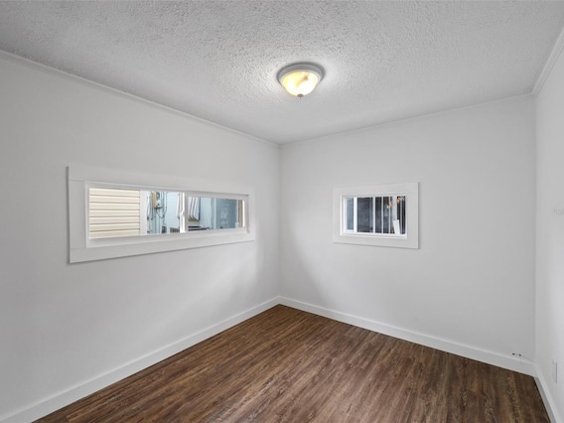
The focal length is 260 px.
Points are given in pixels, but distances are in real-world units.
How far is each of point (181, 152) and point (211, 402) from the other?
2313 mm

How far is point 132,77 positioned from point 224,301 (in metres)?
2.54

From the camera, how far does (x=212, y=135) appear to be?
120 inches

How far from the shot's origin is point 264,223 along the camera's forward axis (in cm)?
385

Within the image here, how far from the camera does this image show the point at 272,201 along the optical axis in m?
4.01

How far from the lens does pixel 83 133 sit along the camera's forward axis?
2002mm

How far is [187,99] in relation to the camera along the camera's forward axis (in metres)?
2.41

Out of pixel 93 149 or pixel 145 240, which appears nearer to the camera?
pixel 93 149

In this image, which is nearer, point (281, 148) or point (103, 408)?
point (103, 408)

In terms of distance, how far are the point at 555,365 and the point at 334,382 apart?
1.55 meters

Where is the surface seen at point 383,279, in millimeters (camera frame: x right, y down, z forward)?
(1221, 824, 3178)

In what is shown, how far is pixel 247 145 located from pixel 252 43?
6.44ft

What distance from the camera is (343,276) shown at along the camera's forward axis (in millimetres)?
3502

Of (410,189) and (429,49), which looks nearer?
(429,49)

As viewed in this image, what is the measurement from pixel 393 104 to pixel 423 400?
2.61m

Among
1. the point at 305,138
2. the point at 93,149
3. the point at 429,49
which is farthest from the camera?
the point at 305,138

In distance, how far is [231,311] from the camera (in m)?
3.29

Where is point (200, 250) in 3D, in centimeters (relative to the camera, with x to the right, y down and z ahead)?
(-95, 45, 290)

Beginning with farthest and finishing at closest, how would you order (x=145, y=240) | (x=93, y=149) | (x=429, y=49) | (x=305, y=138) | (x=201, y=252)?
(x=305, y=138)
(x=201, y=252)
(x=145, y=240)
(x=93, y=149)
(x=429, y=49)

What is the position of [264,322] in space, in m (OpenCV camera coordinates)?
(-0.24, 1.48, 3.43)

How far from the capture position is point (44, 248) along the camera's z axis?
70.6 inches

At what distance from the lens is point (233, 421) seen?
5.91 ft

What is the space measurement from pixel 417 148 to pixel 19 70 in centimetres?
359
